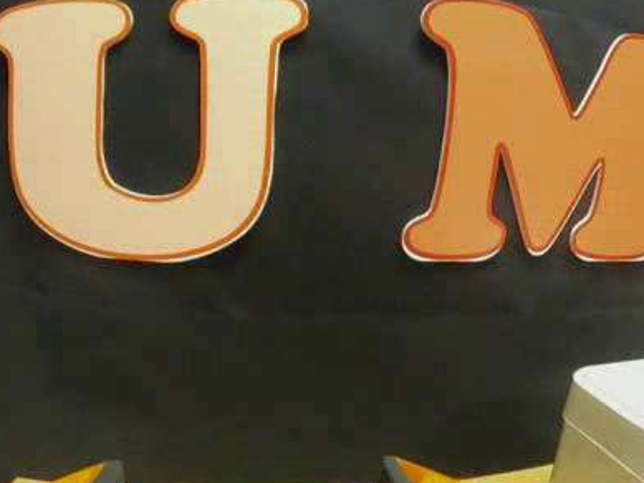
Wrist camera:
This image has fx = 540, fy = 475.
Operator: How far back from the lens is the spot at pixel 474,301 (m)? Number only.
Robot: 0.585
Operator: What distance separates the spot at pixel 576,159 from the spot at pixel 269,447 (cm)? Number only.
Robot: 53.0
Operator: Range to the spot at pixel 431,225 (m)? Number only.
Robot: 0.549
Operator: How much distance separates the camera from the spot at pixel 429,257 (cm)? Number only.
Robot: 55.9
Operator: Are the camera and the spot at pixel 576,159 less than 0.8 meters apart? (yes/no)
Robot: yes
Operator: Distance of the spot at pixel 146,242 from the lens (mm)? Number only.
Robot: 516
